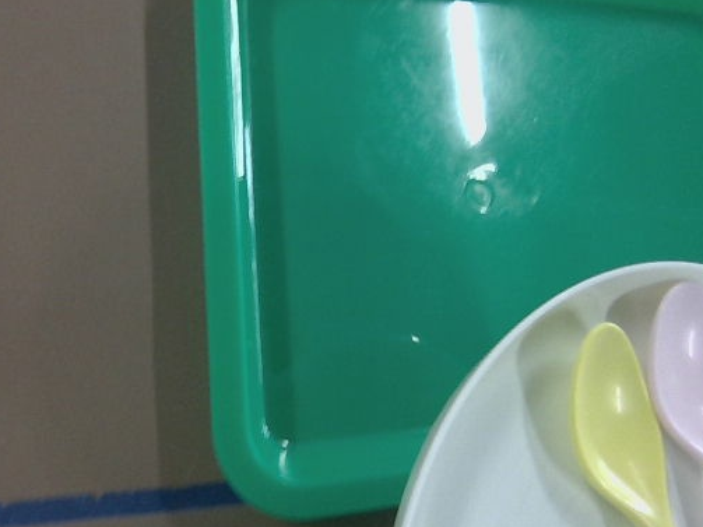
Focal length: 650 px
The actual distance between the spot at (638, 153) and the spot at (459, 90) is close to 0.11 m.
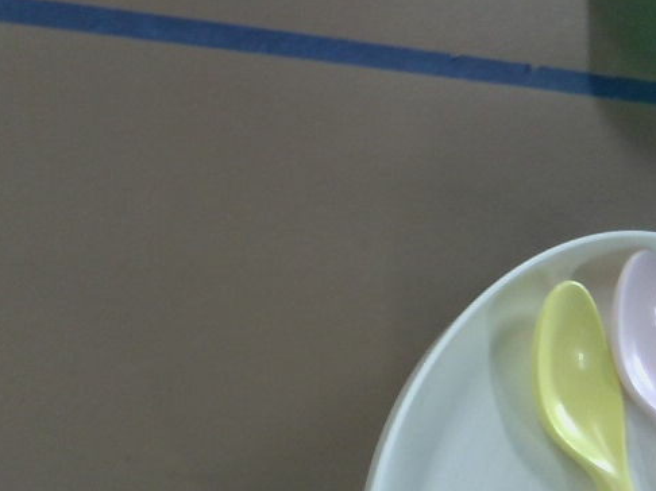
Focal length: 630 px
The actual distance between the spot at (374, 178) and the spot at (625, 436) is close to 0.12 m.
